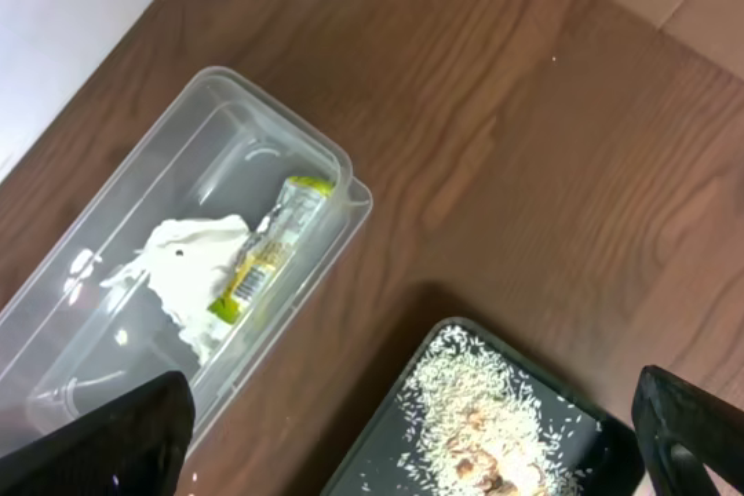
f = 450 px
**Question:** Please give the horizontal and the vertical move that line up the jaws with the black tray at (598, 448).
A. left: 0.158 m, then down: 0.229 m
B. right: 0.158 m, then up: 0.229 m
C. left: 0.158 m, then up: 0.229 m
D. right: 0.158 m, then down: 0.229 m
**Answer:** D. right: 0.158 m, then down: 0.229 m

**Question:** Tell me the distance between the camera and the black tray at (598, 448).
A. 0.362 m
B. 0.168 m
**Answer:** A. 0.362 m

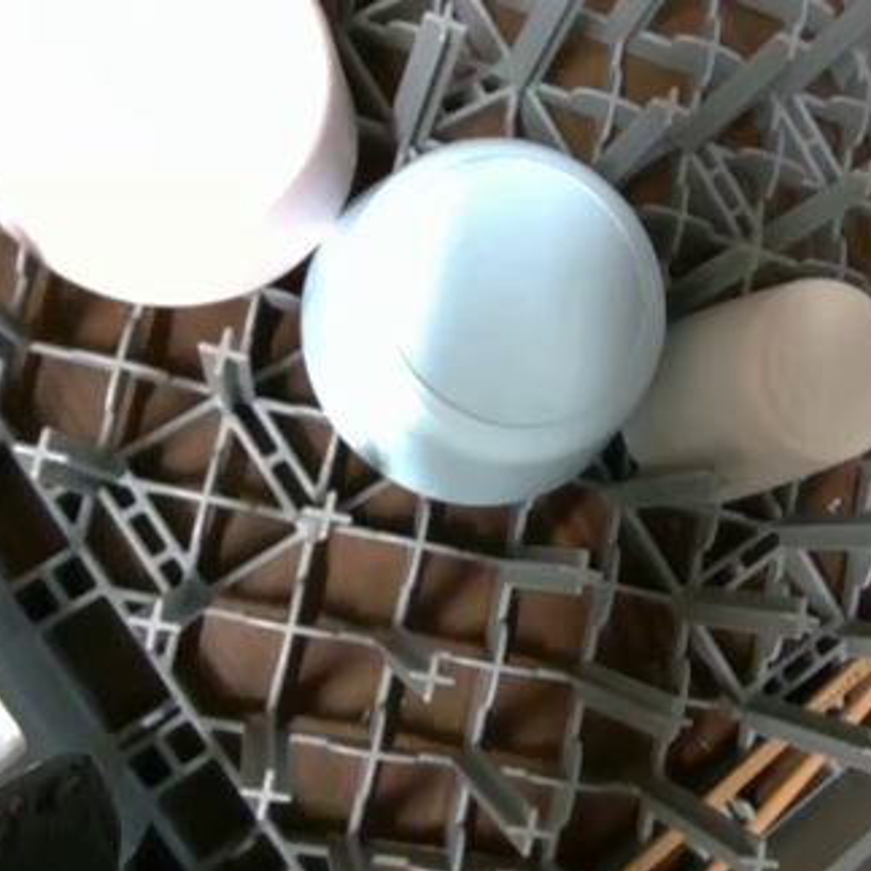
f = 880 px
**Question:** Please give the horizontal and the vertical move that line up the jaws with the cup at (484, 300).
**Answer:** Left: 0.006 m, then up: 0.009 m

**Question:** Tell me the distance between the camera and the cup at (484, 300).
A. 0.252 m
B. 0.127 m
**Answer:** A. 0.252 m

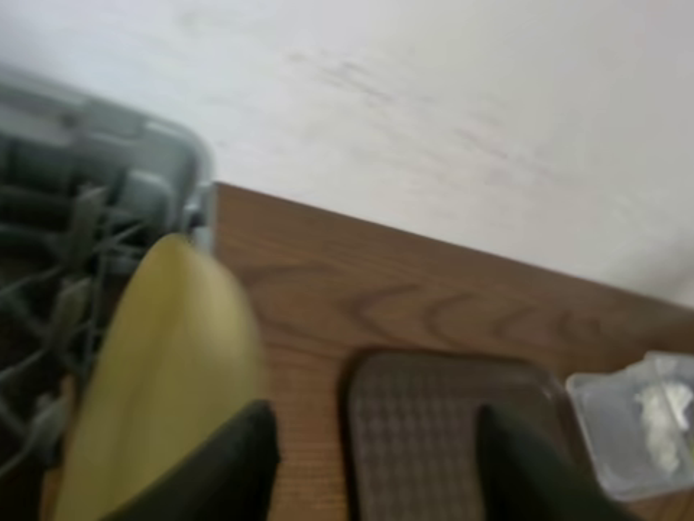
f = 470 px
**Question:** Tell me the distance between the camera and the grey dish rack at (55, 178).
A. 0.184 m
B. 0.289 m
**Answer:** B. 0.289 m

